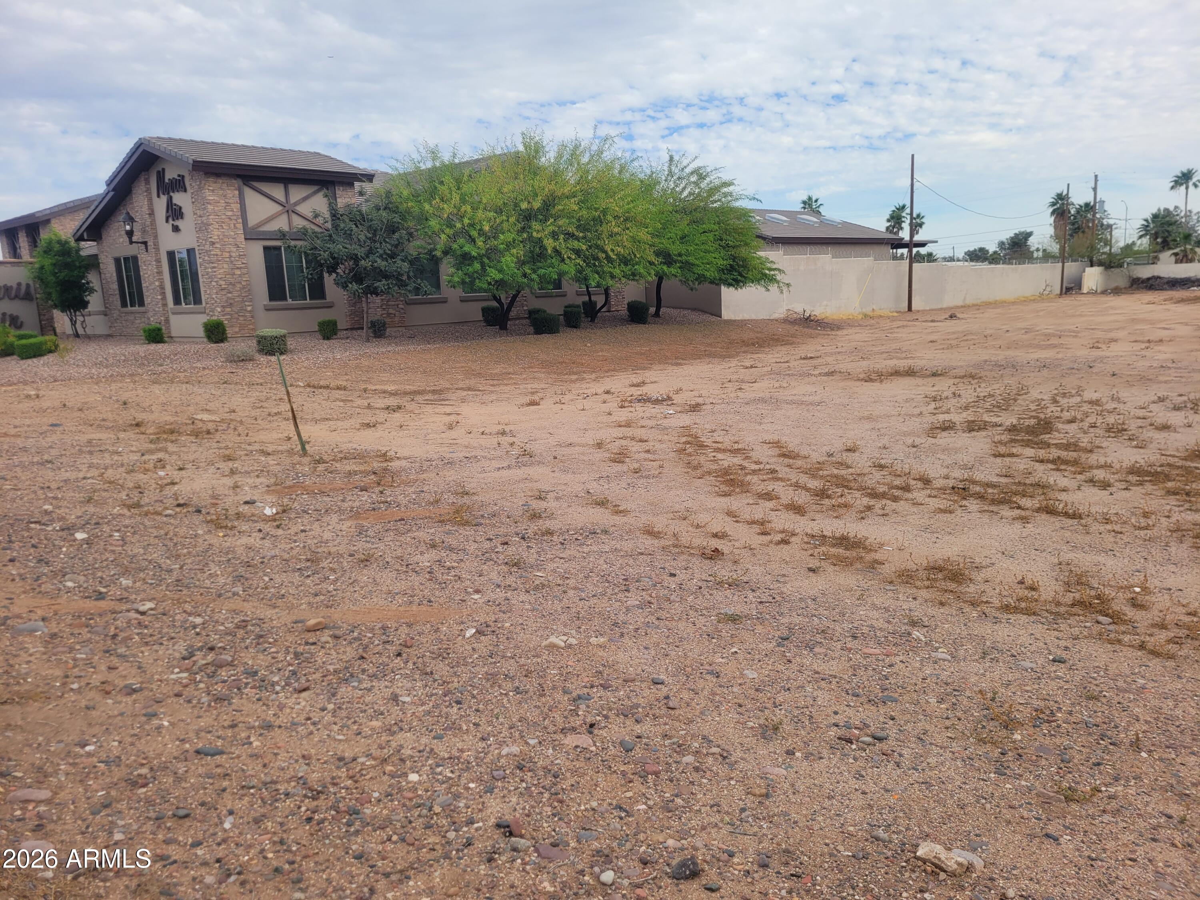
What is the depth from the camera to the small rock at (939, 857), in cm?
247.4
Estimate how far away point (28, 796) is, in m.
2.996
